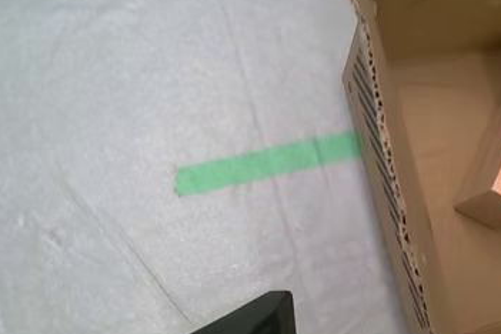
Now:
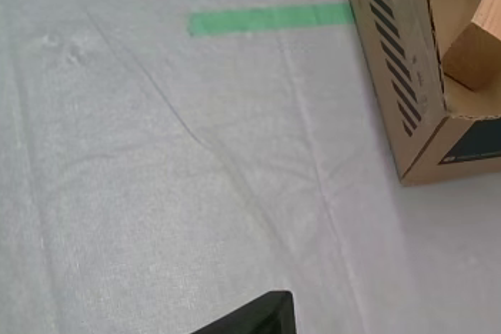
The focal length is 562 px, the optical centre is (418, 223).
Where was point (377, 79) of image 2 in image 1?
[386, 234]
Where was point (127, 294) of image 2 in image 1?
out of view
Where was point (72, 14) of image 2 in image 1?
[48, 187]
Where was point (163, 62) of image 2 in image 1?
[150, 232]
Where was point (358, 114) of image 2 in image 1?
[366, 270]
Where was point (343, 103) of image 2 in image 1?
[349, 258]
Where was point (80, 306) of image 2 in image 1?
out of view
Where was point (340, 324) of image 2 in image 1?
out of view
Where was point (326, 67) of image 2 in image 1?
[329, 216]
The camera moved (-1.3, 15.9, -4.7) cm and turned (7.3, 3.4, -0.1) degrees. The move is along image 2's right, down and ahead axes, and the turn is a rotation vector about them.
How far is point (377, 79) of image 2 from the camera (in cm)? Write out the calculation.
Same point in image 1: (386, 234)
Lens distortion: small
Without the rotation = (386, 234) rotated by (-7.3, -3.4, 0.1) degrees = (352, 306)
Shift in y = 306 - 79 = 227 px
Pixels from centre = 306 - 223 = 83 px
Depth = (focal length · move down - pixels from centre · move ahead) / shift = (562 · 15.9 - 83 · (-4.7)) / 227 = (8935.8 - (-390.1)) / 227 = 9325.9 / 227 = 41.1 cm
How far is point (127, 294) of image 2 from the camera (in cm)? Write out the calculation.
Same point in image 1: out of view, so can't triangulate
Depth by eye ≈ 33.0 cm
